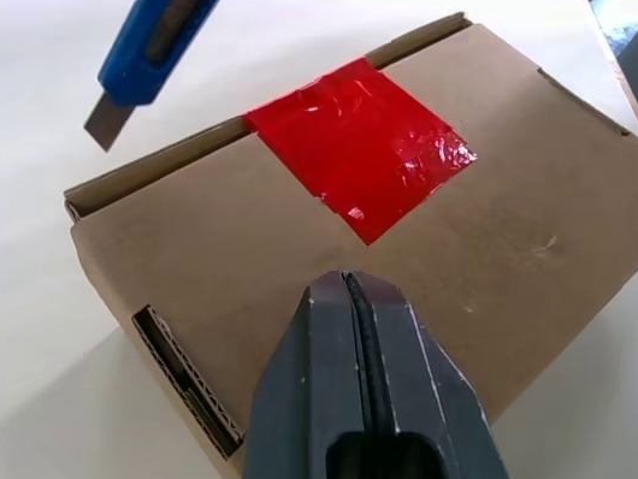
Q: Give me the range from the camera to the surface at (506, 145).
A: The camera is 14 cm from the surface at (506, 145).
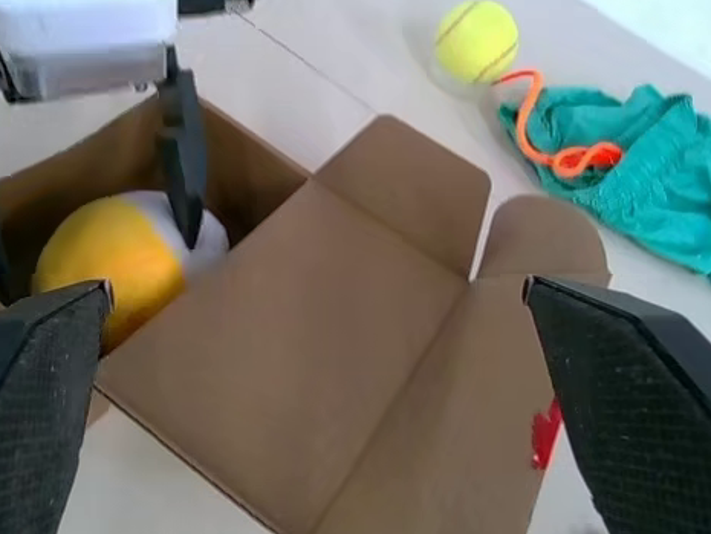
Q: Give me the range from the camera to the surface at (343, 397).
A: The camera is 22 cm from the surface at (343, 397).
